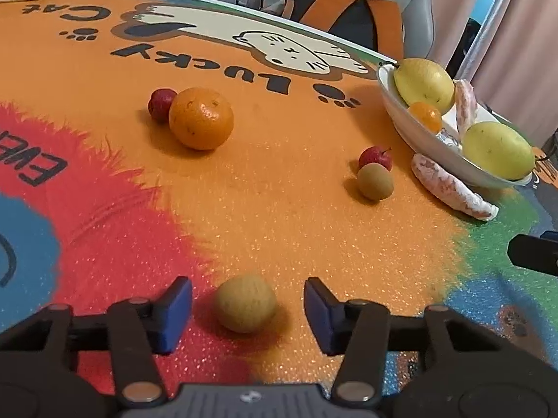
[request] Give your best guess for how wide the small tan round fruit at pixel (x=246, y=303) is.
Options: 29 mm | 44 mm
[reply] 29 mm
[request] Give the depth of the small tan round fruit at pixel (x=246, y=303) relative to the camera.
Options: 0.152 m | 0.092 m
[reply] 0.152 m
